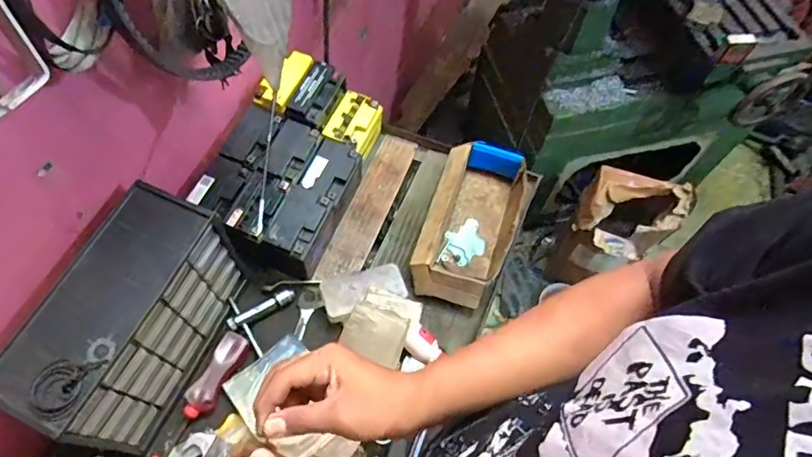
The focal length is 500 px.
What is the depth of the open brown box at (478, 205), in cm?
82.5
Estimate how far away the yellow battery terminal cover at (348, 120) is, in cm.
88.3
